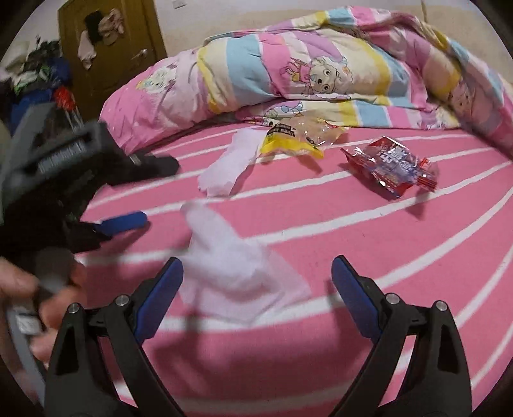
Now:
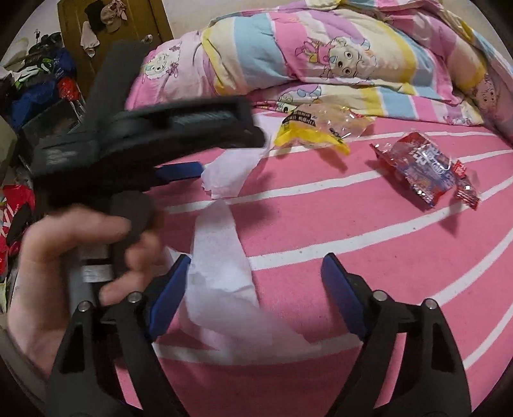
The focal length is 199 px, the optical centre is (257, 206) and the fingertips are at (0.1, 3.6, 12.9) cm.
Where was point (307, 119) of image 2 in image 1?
[288, 130]
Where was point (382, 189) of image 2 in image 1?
[352, 184]
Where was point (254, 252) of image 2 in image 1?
[245, 237]
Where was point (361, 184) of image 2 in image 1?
[334, 182]
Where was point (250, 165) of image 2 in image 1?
[241, 170]
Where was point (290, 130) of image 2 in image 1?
[273, 140]
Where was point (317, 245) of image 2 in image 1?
[297, 229]
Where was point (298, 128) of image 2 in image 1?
[280, 139]
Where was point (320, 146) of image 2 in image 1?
[299, 153]
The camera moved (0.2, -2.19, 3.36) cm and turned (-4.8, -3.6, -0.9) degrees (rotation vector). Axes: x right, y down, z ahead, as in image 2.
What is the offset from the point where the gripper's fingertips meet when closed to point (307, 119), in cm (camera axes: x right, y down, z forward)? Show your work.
Same point in image 1: (288, 130)
Lens distortion: small
Without the rotation = (288, 130) rotated by (4.8, 3.6, 0.9) degrees = (304, 110)
Shift in y = 110 - 119 = -9 px, too small to triangulate
Estimated depth ~ 19.8 cm
Right of the camera ~ 5.5 cm
Down from the camera ~ -9.6 cm
From the fingertips = (right, down, depth) - fingertips = (5.5, -9.6, 19.8) - (0.1, 3.6, 12.9) = (5.4, -13.2, 6.9) cm
If I closed now, would that point be between the fingertips? no
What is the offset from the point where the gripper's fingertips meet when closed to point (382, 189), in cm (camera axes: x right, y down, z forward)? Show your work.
Same point in image 1: (352, 184)
Lens distortion: noticeable, but triangulation still works here
Without the rotation = (352, 184) rotated by (4.8, 3.6, 0.9) degrees = (370, 168)
Shift in y = 168 - 189 = -21 px
Pixels from centre = 168 - 206 = -38 px
Depth = (focal length * move down - pixels from centre * move ahead) / shift = (199 * (-2.19) - (-38) * 3.36) / (-21) = (-435.81 - (-127.68)) / (-21) = -308.13 / (-21) = 14.7 cm
Right of the camera ~ 10.9 cm
Down from the camera ~ -1.5 cm
From the fingertips = (right, down, depth) - fingertips = (10.9, -1.5, 14.7) - (0.1, 3.6, 12.9) = (10.8, -5.1, 1.8) cm
If I closed now, would that point be between the fingertips? no
